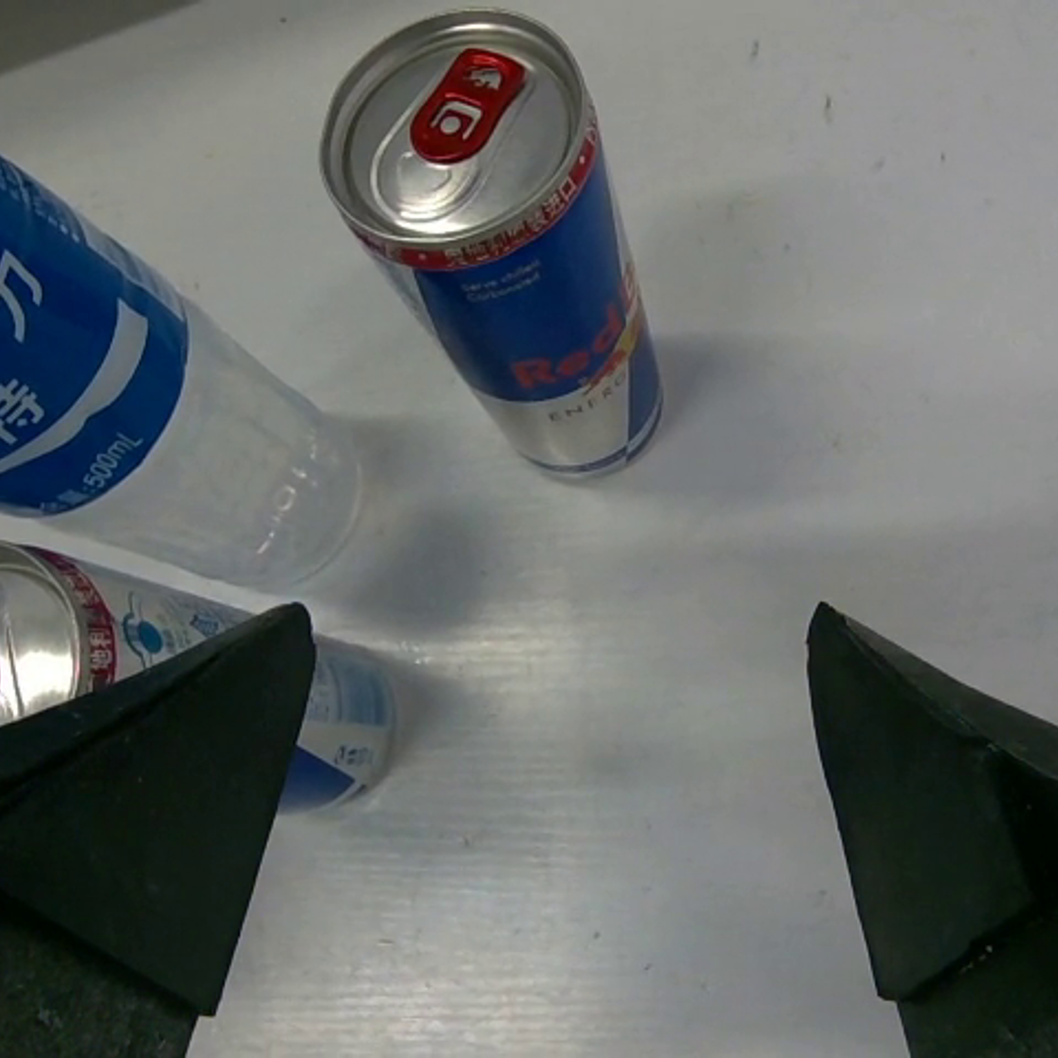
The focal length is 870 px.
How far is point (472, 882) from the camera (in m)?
0.253
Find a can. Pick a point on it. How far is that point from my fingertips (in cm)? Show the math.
Where the fingertips would meet: pixel (555, 632), depth ≈ 14.9 cm
Can: pixel (463, 164), depth ≈ 15.7 cm
Ahead = object depth − fingertip depth = 15.7 − 14.9 = 0.8 cm
Right of the fingertips ≈ -1.7 cm
Down from the fingertips ≈ -8.4 cm
Total distance = √(ahead² + right² + down²) = √(0.8² + (-1.7)² + (-8.4)²) = 8.6 cm
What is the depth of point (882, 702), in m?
0.110
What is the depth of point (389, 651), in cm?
27.6
